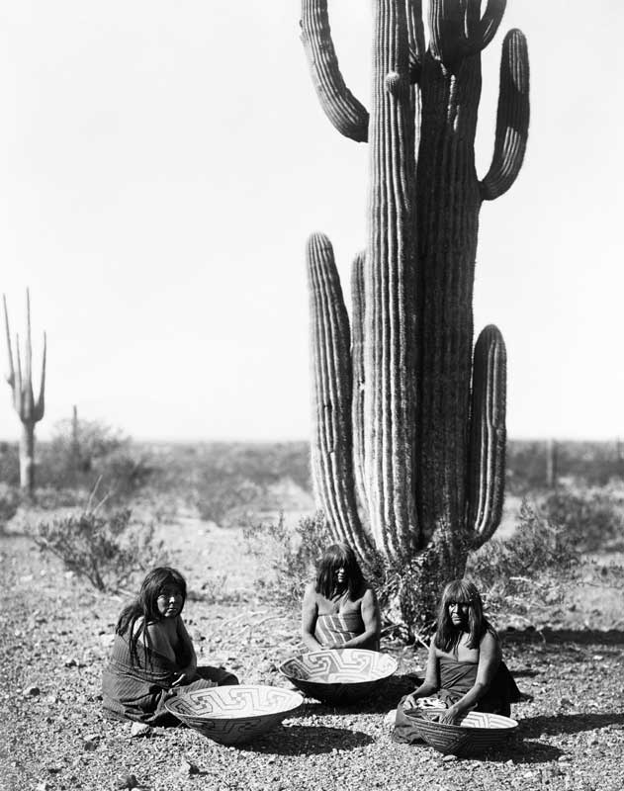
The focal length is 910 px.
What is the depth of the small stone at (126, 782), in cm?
446.1
